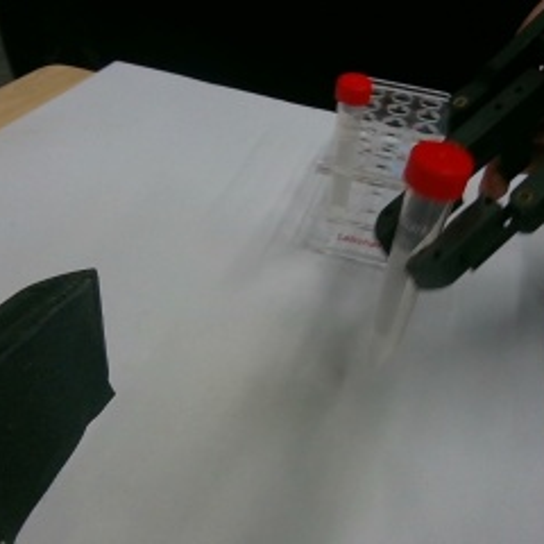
[request] What distance separates the red-capped test tube at (354, 85) from the red cap at (440, 164)? [inches] Reply in plain English.
[reply] Estimated: 6.0 inches.
